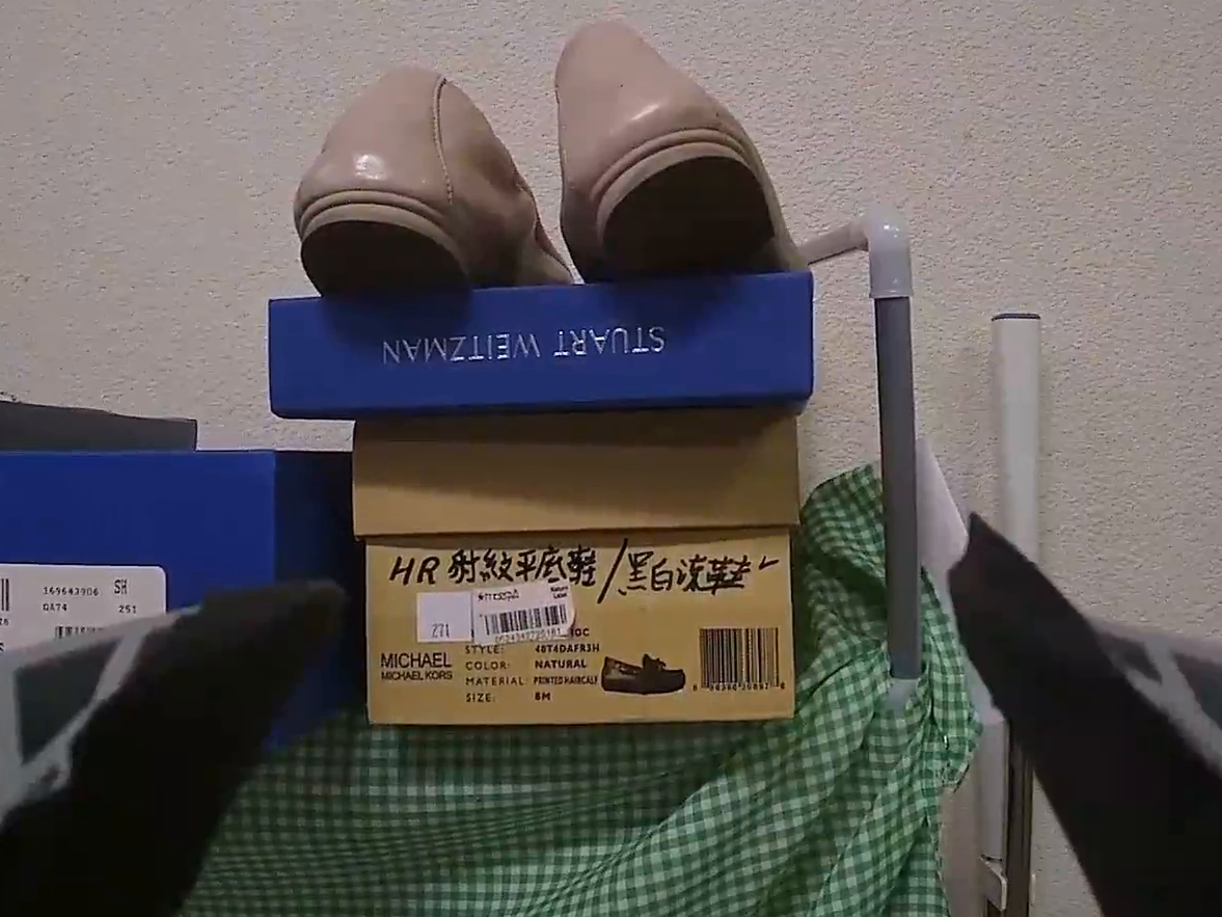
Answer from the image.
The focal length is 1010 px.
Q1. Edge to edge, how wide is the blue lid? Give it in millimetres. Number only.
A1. 36

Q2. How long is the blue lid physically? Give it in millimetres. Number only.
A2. 167

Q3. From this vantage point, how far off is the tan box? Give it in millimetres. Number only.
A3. 323

